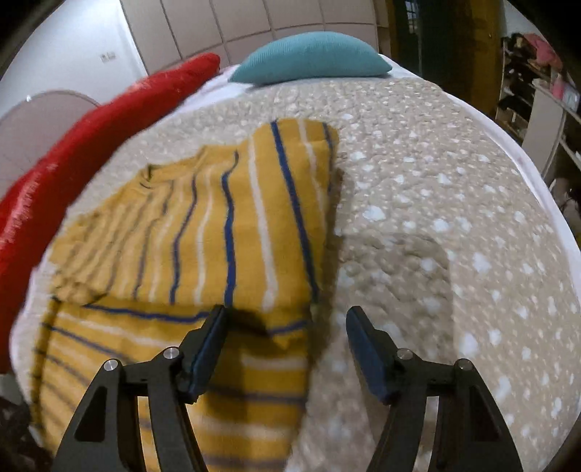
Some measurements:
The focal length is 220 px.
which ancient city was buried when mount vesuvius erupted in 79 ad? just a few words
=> pompeii, in roman italy
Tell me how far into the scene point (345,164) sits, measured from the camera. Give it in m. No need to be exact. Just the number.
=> 0.21
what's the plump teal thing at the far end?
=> it looks like a teal pillow or cushion.
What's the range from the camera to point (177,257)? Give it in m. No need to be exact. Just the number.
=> 0.14
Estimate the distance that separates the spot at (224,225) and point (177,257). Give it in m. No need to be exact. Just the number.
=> 0.04
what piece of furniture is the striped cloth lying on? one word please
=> bed
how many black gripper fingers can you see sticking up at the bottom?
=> there are two black gripper fingers.
